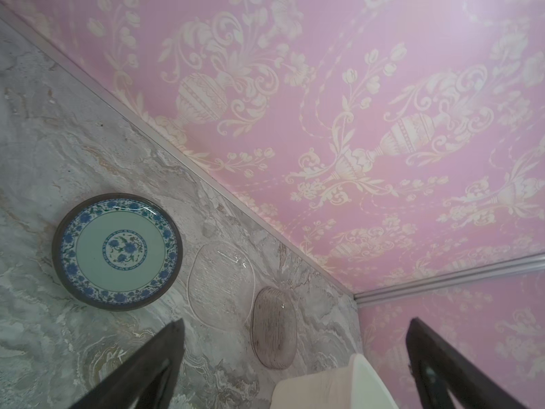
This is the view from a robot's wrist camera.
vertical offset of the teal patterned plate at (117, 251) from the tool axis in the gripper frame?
The gripper's vertical error to the teal patterned plate at (117, 251), expressed in its own frame, is 0.109m down.
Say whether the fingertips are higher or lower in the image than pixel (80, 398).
In the image, the fingertips appear higher than pixel (80, 398).
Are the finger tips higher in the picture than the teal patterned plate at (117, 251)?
No.
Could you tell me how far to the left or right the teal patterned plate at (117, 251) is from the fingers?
For the fingers to line up with the teal patterned plate at (117, 251), the hand should shift 0.242m left.
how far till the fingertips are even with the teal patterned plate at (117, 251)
The fingertips would draw even with the teal patterned plate at (117, 251) after a forward move of 0.186m.
